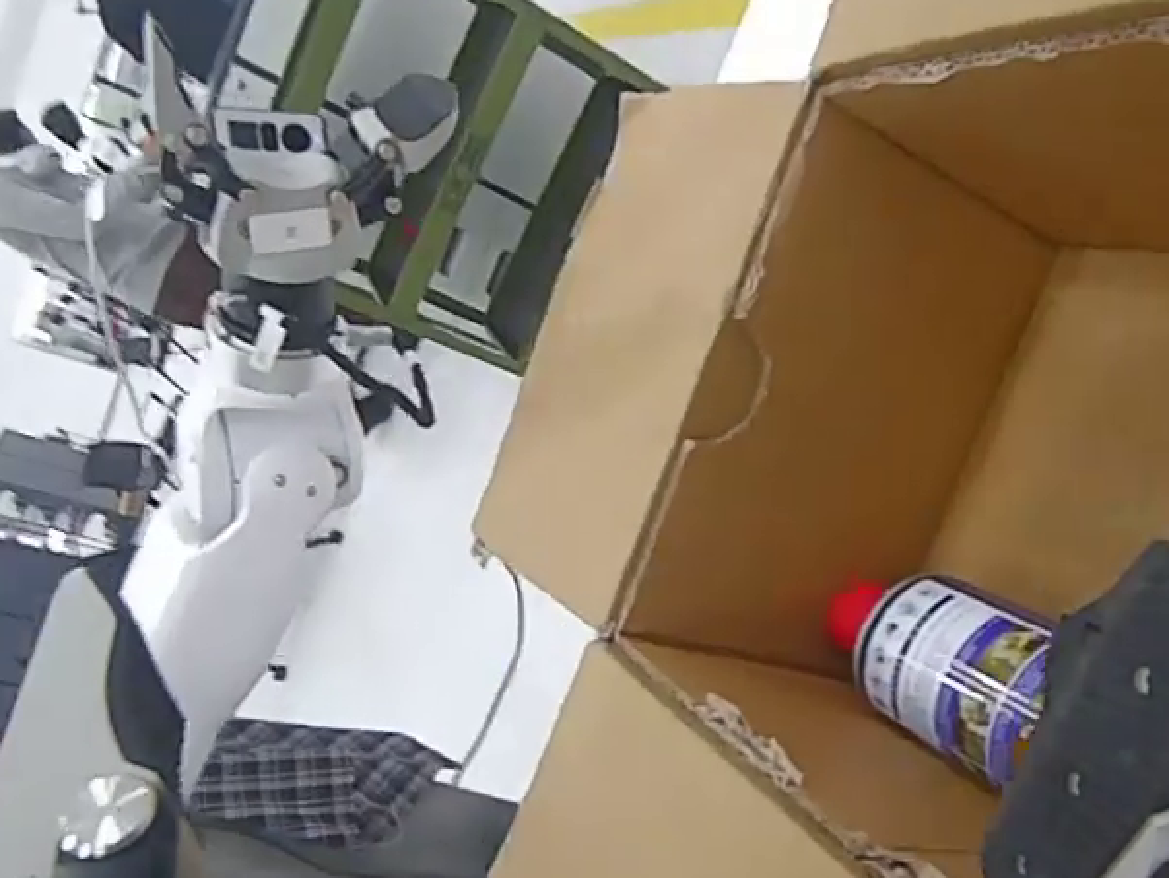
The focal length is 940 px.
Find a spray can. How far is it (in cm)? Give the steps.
Pixel: (946, 659)
Edges: (905, 726), (970, 588)
Size in the image = √((970 − 905)² + (726 − 588)²) = 153 px
Physical size ≈ 6.0 cm
Distance from the camera = focal length × physical size / size in the image = 940 × 6.0 / 153 = 36.9 cm
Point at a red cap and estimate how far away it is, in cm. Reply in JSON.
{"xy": [851, 608], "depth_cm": 41.8}
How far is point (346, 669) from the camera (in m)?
2.805
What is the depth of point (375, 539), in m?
2.925
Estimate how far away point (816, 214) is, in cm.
36.2
